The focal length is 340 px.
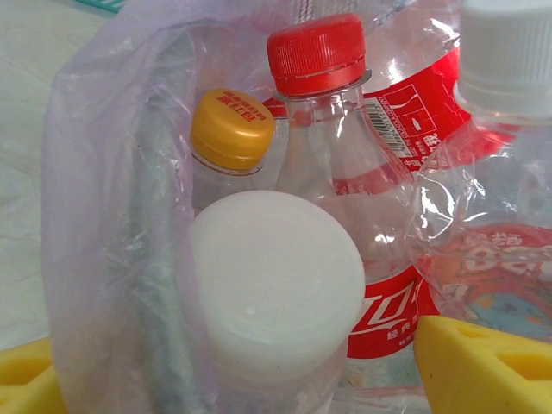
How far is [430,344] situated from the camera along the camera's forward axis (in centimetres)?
8.5

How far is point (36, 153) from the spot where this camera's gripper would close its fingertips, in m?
0.318

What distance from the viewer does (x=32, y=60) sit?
33.7 cm

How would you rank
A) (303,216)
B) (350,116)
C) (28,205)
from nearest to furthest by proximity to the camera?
(303,216) → (350,116) → (28,205)

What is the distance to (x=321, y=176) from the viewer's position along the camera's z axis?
0.139 m

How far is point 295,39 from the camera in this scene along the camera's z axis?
125mm

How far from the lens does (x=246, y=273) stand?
7.9cm

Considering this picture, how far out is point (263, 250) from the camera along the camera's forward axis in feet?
0.275

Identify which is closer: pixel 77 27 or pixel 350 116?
pixel 350 116

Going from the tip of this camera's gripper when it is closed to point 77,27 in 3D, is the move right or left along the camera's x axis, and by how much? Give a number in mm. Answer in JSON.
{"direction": "left", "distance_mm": 220}

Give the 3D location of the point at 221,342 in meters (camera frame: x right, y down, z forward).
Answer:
(-0.011, 0.029, 0.072)

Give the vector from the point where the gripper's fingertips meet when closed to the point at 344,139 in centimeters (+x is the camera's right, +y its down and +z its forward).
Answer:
(2.9, -6.3, 4.3)

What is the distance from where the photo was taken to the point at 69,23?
37.5 cm

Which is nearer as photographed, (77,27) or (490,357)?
(490,357)

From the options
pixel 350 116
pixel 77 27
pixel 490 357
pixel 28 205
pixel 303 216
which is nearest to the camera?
pixel 490 357

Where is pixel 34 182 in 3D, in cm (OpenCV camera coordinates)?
(-21.2, -2.3, 29.9)

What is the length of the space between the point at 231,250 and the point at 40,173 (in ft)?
0.988

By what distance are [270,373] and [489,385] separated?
0.043m

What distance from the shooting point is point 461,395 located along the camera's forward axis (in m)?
0.072

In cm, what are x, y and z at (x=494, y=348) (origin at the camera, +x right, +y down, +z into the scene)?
(4.7, 2.9, 7.0)

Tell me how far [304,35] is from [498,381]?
11.7 centimetres

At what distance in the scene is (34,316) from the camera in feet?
0.871

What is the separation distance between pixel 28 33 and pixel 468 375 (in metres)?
0.455

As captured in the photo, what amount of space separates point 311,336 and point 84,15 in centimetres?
46.2

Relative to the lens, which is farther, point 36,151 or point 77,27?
point 77,27

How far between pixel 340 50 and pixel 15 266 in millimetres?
294

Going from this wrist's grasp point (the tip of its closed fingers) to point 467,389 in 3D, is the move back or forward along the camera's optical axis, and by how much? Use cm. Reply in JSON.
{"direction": "back", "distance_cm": 2.3}
